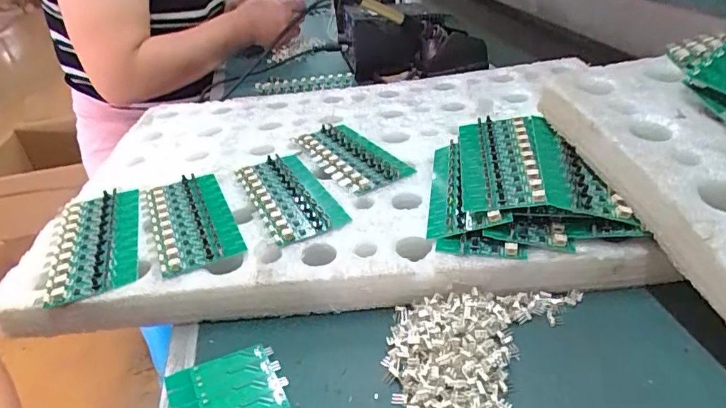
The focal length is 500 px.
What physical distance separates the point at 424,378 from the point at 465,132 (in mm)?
245

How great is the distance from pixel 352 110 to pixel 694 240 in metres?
0.386

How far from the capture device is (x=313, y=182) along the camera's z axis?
44.9cm

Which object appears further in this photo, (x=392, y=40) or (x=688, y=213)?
(x=392, y=40)

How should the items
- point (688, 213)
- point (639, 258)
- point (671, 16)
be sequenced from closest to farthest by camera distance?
1. point (688, 213)
2. point (639, 258)
3. point (671, 16)

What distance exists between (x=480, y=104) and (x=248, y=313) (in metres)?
0.354

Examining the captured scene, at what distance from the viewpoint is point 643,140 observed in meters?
0.343

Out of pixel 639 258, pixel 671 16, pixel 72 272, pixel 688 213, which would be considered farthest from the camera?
pixel 671 16

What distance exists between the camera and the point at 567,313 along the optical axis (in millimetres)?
338

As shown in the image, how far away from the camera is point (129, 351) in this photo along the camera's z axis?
1.300 metres

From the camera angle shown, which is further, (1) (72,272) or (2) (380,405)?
(1) (72,272)

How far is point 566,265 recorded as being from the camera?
0.338m

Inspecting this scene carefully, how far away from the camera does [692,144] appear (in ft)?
1.096

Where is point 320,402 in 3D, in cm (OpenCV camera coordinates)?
(-2.5, 11.9, 29.9)

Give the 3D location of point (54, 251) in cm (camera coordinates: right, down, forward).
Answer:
(-24.3, 3.8, 39.1)

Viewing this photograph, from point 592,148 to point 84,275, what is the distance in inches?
15.35

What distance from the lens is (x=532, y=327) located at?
1.087ft

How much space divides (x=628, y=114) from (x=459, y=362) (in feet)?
0.748

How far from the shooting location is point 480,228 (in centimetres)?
35.4

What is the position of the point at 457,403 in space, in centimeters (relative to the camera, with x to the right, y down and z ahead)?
(5.4, 11.3, 28.1)

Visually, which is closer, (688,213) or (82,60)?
(688,213)

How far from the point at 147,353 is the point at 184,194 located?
103.2 cm

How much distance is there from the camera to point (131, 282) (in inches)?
14.06
